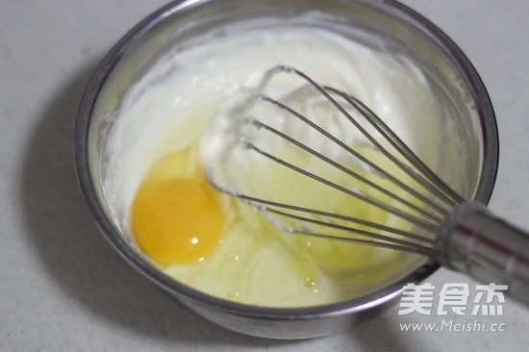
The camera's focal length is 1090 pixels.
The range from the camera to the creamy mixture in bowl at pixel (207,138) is 52 centimeters.
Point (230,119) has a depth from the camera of 53 centimeters.
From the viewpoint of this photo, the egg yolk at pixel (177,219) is 48 centimeters away.
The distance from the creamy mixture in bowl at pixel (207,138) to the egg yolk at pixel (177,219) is 5 centimeters.
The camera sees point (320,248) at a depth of 49 centimeters.
